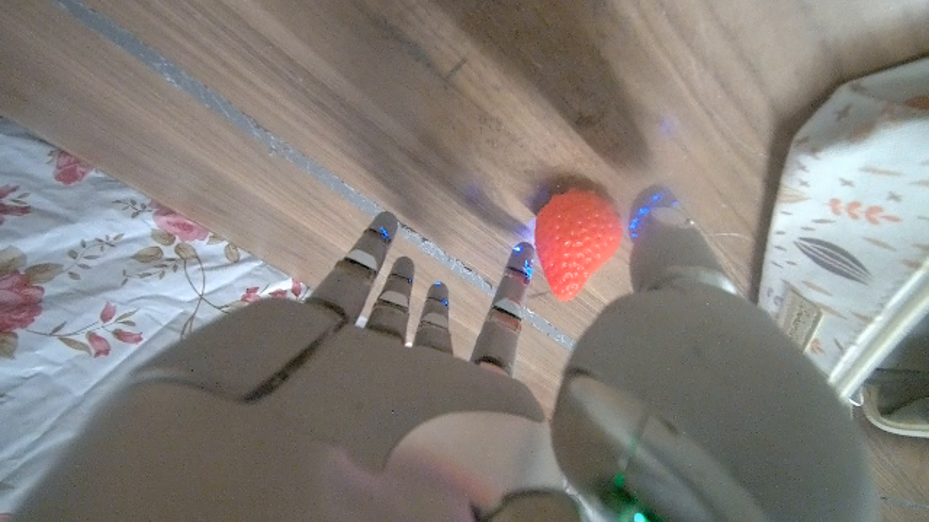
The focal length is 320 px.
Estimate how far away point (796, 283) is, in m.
0.140
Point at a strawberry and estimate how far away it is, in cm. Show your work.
Location: (576, 242)
Edge pixels: (540, 211), (602, 266)
Apparent size = √((602 − 540)² + (266 − 211)²) = 83 px
Actual size ≈ 3.6 cm
Distance from the camera = focal length × actual size / apparent size = 320 × 3.6 / 83 = 13.9 cm
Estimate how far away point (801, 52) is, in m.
0.096
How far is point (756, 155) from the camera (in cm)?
12.2
